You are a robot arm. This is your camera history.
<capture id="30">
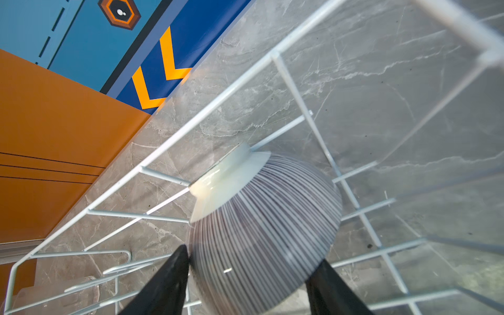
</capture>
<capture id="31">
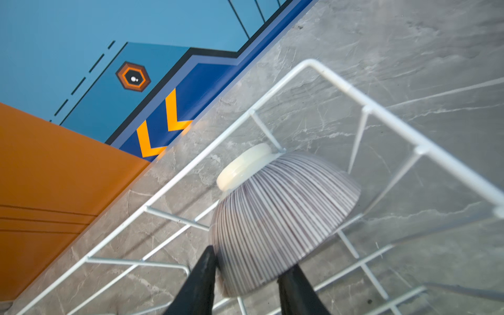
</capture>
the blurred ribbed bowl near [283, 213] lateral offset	Right by 0.018 m.
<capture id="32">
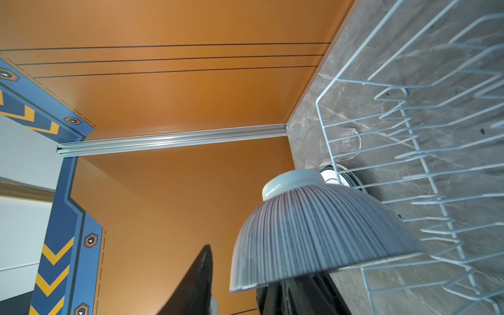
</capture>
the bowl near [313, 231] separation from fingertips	0.039 m.
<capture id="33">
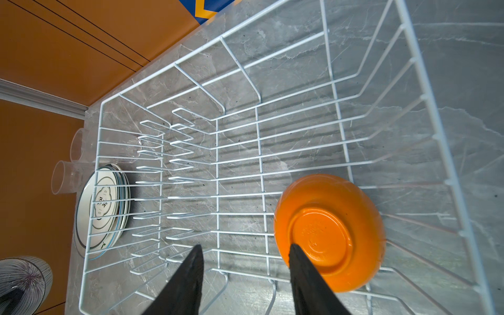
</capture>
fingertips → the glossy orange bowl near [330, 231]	0.100 m.
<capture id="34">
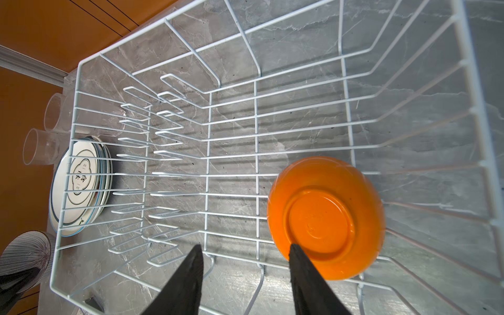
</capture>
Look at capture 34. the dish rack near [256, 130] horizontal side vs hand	Right.
